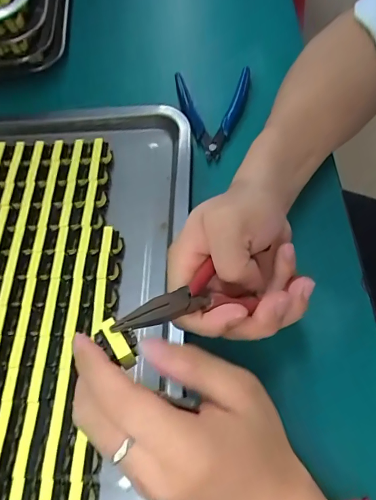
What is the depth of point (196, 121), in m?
0.40
